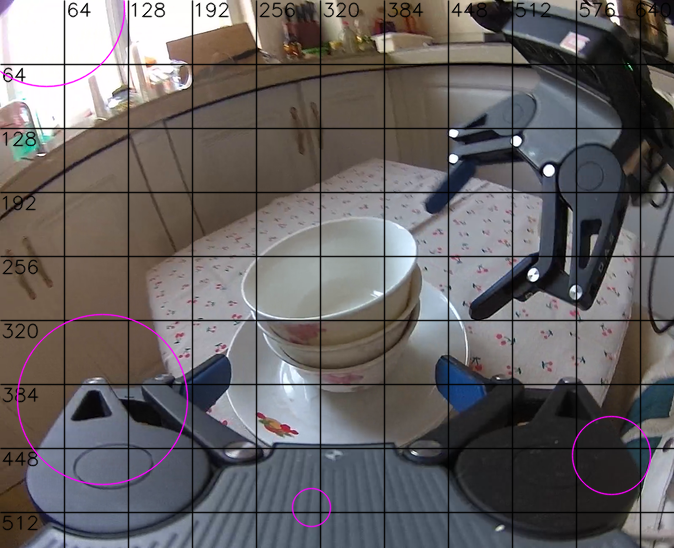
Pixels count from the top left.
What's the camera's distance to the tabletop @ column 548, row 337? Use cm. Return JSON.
{"answer_cm": 22.5}
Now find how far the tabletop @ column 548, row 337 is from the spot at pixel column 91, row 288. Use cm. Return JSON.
{"answer_cm": 86.0}
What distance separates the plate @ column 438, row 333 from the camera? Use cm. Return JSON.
{"answer_cm": 22.4}
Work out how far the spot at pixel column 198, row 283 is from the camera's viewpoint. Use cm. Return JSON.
{"answer_cm": 41.0}
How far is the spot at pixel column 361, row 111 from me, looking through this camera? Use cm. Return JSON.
{"answer_cm": 89.5}
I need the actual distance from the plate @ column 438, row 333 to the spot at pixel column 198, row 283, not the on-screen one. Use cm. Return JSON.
{"answer_cm": 32.7}
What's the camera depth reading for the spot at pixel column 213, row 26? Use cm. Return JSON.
{"answer_cm": 92.3}
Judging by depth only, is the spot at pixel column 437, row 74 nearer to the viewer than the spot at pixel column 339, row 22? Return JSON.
{"answer": true}
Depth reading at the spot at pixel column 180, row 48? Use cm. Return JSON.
{"answer_cm": 80.5}
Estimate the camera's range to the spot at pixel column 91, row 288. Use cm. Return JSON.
{"answer_cm": 59.5}
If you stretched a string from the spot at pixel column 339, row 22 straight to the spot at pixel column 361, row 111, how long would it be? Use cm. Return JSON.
{"answer_cm": 49.1}
